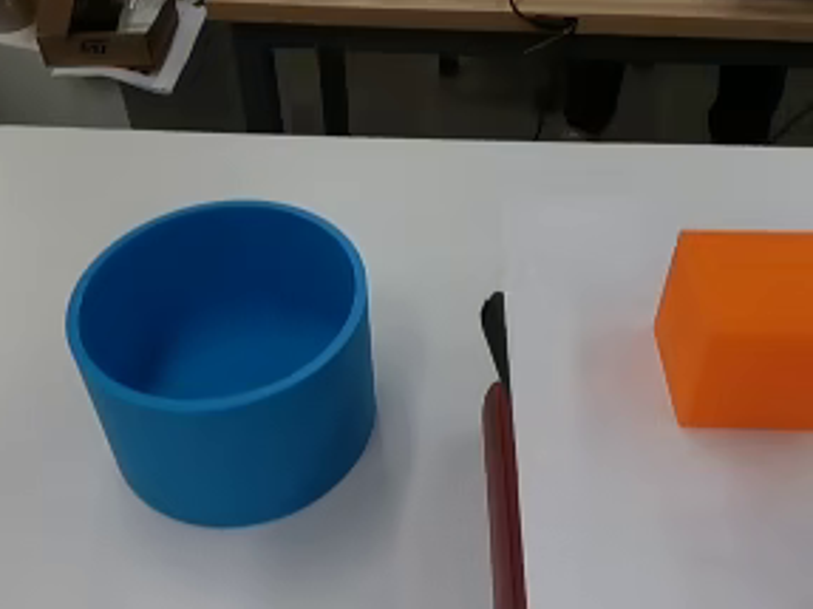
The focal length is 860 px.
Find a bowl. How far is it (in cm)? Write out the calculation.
Location: (228, 361)
Opposite edges: (209, 205), (233, 524)
Size in the image = √((233 - 209)² + (524 - 205)²) = 320 px
True size ≈ 19.2 cm
Distance from the camera = focal length × true size / size in the image = 860 × 19.2 / 320 = 51.6 cm
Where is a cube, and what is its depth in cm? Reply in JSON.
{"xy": [735, 329], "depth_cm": 28.0}
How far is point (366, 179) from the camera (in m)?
0.718
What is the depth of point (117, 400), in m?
0.432
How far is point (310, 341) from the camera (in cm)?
57.8
